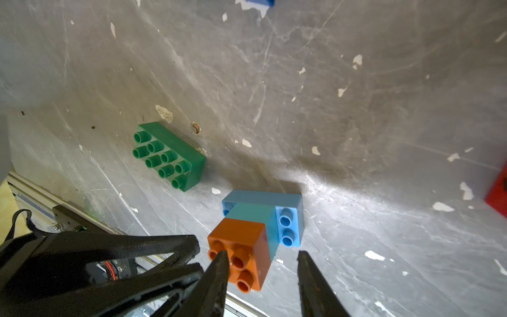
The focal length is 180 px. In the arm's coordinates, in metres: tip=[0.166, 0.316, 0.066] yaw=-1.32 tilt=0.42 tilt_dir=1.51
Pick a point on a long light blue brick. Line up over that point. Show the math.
Long light blue brick: pixel (288, 217)
Where the gripper would land: (271, 239)
Error right in the picture ≈ 0.005 m
Error up in the picture ≈ 0.004 m
Picture right, in the arm's axes = (cos(yaw), sin(yaw)) = (cos(-1.32), sin(-1.32)) = (0.248, -0.969)
Picture up, in the arm's axes = (-sin(yaw), cos(yaw)) = (0.969, 0.248)
Move = error right × picture right + error up × picture up = 0.005 × (0.248, -0.969) + 0.004 × (0.969, 0.248) = (0.005, -0.004) m
New position = tip + move = (0.166, 0.316) + (0.005, -0.004) = (0.171, 0.312) m
Length of the move = √(0.005² + (-0.004)²) = 0.006 m
Lined up before the move (within 0.02 m)? 0.006 < 0.02, so yes
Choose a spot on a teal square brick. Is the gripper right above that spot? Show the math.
Teal square brick: pixel (255, 212)
Where the gripper would land: (271, 239)
Error right in the picture ≈ -0.016 m
Error up in the picture ≈ 0.004 m
Picture right, in the arm's axes = (cos(yaw), sin(yaw)) = (cos(-1.32), sin(-1.32)) = (0.248, -0.969)
Picture up, in the arm's axes = (-sin(yaw), cos(yaw)) = (0.969, 0.248)
Move = error right × picture right + error up × picture up = -0.016 × (0.248, -0.969) + 0.004 × (0.969, 0.248) = (0.000, 0.016) m
New position = tip + move = (0.166, 0.316) + (0.000, 0.016) = (0.166, 0.332) m
Length of the move = √(0.000² + 0.016²) = 0.016 m
Lined up (within 0.02 m)? 0.016 < 0.02, so yes
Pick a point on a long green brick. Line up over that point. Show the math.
Long green brick: pixel (170, 156)
Where the gripper would land: (271, 239)
Error right in the picture ≈ -0.103 m
Error up in the picture ≈ 0.028 m
Picture right, in the arm's axes = (cos(yaw), sin(yaw)) = (cos(-1.32), sin(-1.32)) = (0.248, -0.969)
Picture up, in the arm's axes = (-sin(yaw), cos(yaw)) = (0.969, 0.248)
Move = error right × picture right + error up × picture up = -0.103 × (0.248, -0.969) + 0.028 × (0.969, 0.248) = (0.002, 0.107) m
New position = tip + move = (0.166, 0.316) + (0.002, 0.107) = (0.168, 0.423) m
Length of the move = √(0.002² + 0.107²) = 0.107 m
Lined up before the move (within 0.02 m)? 0.107 ≥ 0.02, so no
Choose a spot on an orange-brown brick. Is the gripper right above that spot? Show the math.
Orange-brown brick: pixel (242, 246)
Where the gripper would land: (271, 239)
Error right in the picture ≈ -0.013 m
Error up in the picture ≈ 0.002 m
Picture right, in the arm's axes = (cos(yaw), sin(yaw)) = (cos(-1.32), sin(-1.32)) = (0.248, -0.969)
Picture up, in the arm's axes = (-sin(yaw), cos(yaw)) = (0.969, 0.248)
Move = error right × picture right + error up × picture up = -0.013 × (0.248, -0.969) + 0.002 × (0.969, 0.248) = (-0.001, 0.013) m
New position = tip + move = (0.166, 0.316) + (-0.001, 0.013) = (0.165, 0.329) m
Length of the move = √((-0.001)² + 0.013²) = 0.013 m
Lined up (within 0.02 m)? 0.013 < 0.02, so yes
